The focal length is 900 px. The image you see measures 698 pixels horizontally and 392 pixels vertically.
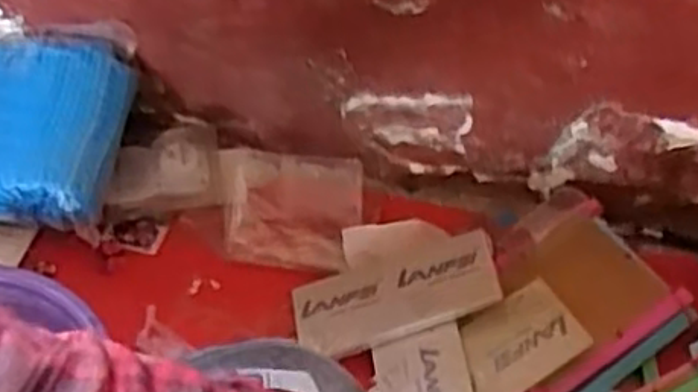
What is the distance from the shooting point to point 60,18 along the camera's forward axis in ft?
3.225

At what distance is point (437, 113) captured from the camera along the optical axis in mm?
960

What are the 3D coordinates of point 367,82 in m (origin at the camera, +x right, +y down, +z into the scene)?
(0.019, -0.118, 0.944)

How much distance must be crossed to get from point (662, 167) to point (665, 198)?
0.050 meters

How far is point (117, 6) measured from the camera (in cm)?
95.6

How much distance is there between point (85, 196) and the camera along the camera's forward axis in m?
0.964

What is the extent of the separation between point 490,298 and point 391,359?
0.118 m

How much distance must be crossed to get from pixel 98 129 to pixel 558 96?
48.6 cm

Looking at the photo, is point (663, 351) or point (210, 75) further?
point (210, 75)

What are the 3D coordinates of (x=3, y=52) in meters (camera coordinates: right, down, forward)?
(-0.377, -0.157, 1.002)

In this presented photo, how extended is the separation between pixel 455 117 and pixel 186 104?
1.033 feet

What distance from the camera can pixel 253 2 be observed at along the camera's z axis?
2.944 feet

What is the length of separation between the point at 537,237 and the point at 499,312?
94 millimetres

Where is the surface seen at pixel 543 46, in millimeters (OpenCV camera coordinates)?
(182, -140, 843)

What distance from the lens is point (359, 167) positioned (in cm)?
102.7

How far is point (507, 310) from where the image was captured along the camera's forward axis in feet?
2.917

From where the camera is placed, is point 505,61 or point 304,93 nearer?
point 505,61

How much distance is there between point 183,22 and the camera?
94.2cm

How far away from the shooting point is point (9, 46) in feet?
3.304

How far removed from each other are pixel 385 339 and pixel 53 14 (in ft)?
1.626

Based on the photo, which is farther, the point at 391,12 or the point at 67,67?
the point at 67,67
